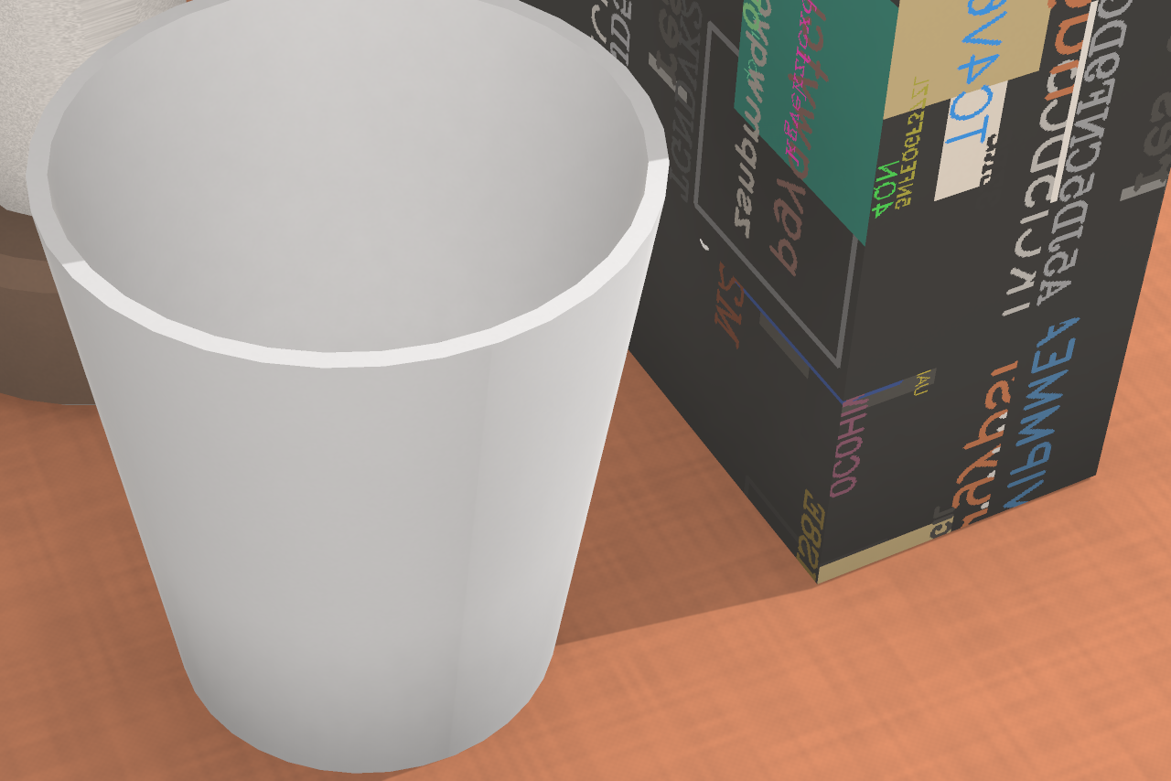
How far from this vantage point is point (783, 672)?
1.391 feet

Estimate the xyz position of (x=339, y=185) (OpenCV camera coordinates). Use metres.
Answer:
(-0.040, -0.034, 0.411)

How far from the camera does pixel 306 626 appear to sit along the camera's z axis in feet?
1.225

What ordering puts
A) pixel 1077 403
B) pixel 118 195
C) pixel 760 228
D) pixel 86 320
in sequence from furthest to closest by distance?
pixel 1077 403, pixel 760 228, pixel 118 195, pixel 86 320

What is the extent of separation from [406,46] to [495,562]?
85 mm

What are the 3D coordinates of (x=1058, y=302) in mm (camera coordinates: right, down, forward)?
(79, -15, 420)

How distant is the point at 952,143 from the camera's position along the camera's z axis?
38.0cm

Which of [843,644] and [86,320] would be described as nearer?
[86,320]

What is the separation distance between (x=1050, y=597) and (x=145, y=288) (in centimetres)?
16.5

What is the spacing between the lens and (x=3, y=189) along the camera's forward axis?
449mm

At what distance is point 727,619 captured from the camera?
432 mm

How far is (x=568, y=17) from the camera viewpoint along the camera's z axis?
18.04 inches

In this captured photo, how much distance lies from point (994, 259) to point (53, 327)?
0.167 metres

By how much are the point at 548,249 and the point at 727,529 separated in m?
0.073

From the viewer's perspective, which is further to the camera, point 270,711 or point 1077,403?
point 1077,403

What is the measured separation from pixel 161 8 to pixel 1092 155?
0.160 m

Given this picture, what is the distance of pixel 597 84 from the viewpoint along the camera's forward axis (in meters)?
0.379

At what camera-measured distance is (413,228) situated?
1.363 ft

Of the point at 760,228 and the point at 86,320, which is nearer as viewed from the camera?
the point at 86,320

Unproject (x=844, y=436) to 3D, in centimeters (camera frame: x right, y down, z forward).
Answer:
(4.3, 0.8, 41.4)

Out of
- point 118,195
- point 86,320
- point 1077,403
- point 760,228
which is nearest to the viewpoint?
point 86,320

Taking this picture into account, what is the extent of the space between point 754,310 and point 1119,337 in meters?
0.065

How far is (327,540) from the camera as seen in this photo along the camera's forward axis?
0.356 metres
